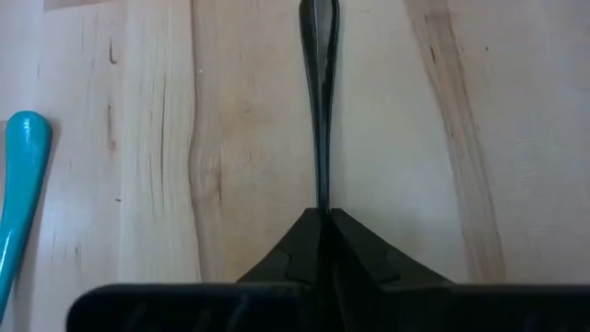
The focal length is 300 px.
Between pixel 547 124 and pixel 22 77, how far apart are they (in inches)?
8.46

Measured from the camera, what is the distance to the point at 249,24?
0.406 feet

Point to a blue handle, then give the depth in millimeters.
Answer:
(22,184), 122 millimeters

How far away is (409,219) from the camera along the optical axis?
10.4 centimetres

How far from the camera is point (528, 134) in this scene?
0.103 metres

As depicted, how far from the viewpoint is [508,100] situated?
0.106 m

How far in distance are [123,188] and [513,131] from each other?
0.148 metres

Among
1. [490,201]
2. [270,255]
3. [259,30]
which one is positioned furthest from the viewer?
[259,30]

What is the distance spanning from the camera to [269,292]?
0.034 m

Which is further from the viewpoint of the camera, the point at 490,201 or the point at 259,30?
the point at 259,30

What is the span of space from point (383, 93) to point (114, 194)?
11.3 centimetres

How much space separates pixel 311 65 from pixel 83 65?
10.1cm

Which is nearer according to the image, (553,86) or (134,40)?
(553,86)

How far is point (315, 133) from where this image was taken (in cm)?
11.2

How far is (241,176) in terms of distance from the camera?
0.114 metres

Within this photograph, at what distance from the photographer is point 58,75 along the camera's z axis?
0.430ft

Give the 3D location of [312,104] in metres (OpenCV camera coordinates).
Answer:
(0.006, -0.024, 0.114)

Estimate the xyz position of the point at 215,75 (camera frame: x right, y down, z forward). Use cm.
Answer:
(-3.4, -3.8, 12.2)
